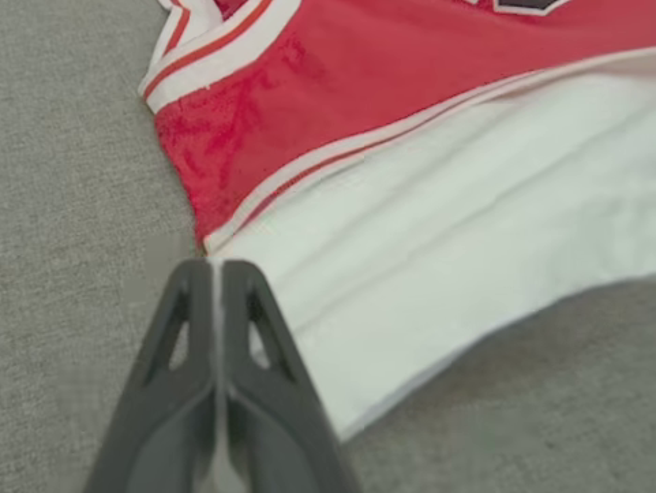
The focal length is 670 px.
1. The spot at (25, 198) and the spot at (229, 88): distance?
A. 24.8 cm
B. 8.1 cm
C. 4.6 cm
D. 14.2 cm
B
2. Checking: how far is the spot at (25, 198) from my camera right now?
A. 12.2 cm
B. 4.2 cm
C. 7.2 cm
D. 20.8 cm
D
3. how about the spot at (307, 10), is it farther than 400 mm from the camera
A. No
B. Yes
A
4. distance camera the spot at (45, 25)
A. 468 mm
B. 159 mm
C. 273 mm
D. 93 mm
C
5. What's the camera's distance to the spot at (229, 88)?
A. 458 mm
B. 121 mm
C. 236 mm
C
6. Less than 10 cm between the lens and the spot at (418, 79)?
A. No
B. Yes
A
